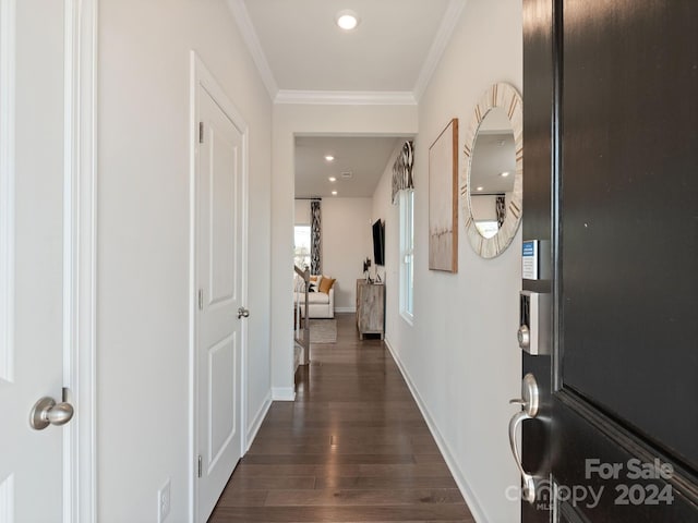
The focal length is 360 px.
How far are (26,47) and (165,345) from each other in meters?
0.94

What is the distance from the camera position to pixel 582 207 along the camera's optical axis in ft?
1.94

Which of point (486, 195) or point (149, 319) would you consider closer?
point (149, 319)

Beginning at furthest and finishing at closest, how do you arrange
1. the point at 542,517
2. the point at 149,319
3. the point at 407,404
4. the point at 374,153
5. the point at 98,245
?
the point at 374,153 → the point at 407,404 → the point at 149,319 → the point at 98,245 → the point at 542,517

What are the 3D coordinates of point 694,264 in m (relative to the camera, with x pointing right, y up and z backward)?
(0.39, 0.00, -0.40)

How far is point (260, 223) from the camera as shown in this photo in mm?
2705

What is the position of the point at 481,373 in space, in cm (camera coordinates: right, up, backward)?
(62, -52, -168)

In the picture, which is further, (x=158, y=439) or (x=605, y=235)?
(x=158, y=439)

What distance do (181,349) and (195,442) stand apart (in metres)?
0.44

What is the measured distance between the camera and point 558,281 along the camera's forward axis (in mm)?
655

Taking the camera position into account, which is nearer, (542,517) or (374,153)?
(542,517)

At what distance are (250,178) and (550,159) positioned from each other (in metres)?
2.03

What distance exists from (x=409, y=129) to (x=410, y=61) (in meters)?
0.65

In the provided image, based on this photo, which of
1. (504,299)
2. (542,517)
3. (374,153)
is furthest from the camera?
(374,153)

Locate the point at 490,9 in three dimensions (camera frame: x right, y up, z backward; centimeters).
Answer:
(63, 113, -161)

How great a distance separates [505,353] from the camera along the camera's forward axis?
1447mm

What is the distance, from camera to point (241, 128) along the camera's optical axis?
2180 mm

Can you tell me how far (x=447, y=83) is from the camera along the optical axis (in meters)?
2.26

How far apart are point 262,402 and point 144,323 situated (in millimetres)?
1876

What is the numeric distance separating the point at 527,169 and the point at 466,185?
1140 mm

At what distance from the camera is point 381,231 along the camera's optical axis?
20.2 feet

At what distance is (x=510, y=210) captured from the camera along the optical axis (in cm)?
141

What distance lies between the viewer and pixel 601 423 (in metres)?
0.54
